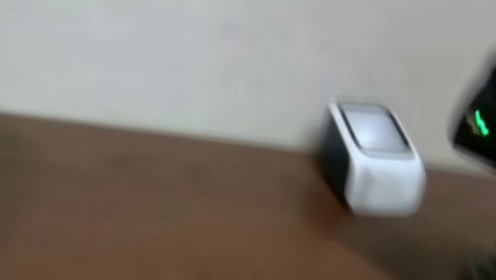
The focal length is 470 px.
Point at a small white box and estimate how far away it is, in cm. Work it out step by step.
Pixel: (372, 168)
Endpoints: (319, 156), (421, 162)
Apparent size = √((421 − 319)² + (162 − 156)²) = 102 px
Actual size ≈ 11.7 cm
Distance from the camera = focal length × actual size ÷ apparent size = 470 × 11.7 ÷ 102 = 53.9 cm
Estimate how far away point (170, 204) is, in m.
0.478
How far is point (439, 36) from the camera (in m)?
0.582
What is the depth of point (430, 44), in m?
0.587
